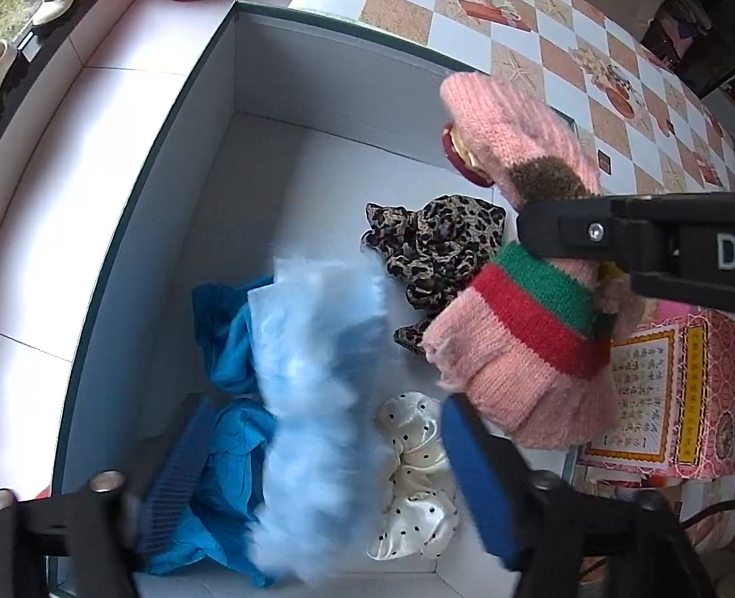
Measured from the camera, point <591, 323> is 12.4cm away.
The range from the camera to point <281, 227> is 23.7cm.
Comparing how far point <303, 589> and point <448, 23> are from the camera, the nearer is point <303, 589>.
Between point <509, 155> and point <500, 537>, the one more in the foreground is point <500, 537>.
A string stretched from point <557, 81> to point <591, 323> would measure 35.7cm.
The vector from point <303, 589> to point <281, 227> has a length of 20.8cm.
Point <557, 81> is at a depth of 35.3cm.
